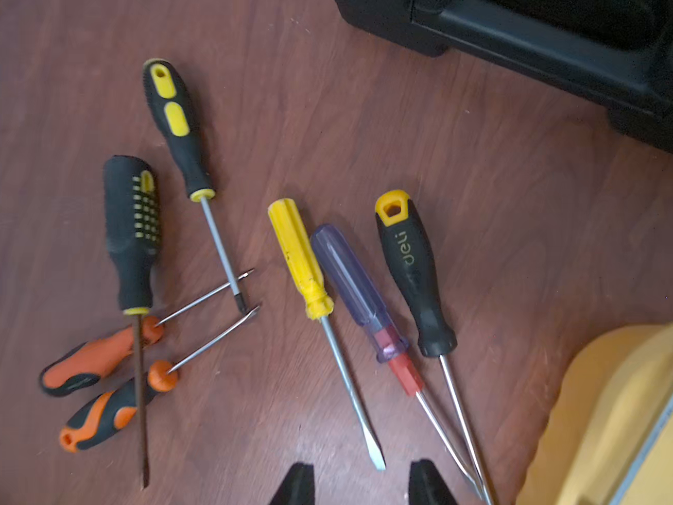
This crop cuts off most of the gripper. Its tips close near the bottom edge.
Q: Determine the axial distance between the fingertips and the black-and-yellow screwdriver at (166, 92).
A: 175mm
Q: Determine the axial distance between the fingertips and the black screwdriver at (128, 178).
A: 157mm
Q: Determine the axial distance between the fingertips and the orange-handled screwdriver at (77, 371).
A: 112mm
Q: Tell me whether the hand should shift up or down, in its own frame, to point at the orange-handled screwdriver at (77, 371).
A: down
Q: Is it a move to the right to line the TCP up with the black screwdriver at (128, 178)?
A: no
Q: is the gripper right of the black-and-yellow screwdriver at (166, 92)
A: yes
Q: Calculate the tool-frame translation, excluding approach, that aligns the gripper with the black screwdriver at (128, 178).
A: 149mm to the left, then 48mm up
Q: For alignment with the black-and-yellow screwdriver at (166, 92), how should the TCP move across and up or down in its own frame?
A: 124mm to the left, then 92mm up
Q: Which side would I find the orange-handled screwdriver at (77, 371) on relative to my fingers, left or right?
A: left
